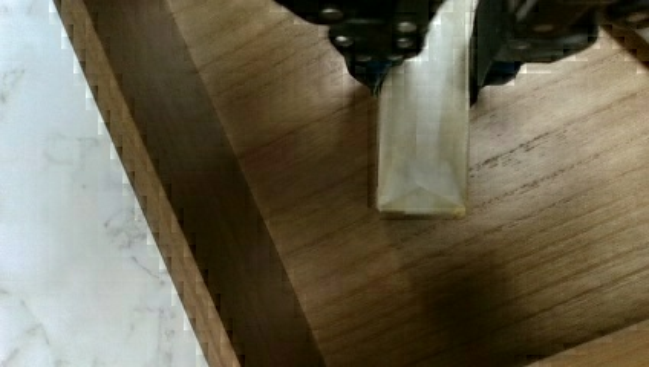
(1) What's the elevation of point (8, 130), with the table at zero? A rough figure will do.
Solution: Approximately 0 mm
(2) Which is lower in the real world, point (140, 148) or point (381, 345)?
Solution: Point (381, 345)
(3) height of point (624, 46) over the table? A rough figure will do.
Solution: Approximately 30 mm
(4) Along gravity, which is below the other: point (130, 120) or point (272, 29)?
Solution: Point (272, 29)
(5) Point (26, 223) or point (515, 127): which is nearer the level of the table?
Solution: Point (26, 223)
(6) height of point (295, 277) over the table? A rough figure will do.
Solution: Approximately 28 mm
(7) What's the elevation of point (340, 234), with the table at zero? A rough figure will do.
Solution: Approximately 28 mm
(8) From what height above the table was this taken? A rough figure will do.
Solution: Approximately 234 mm
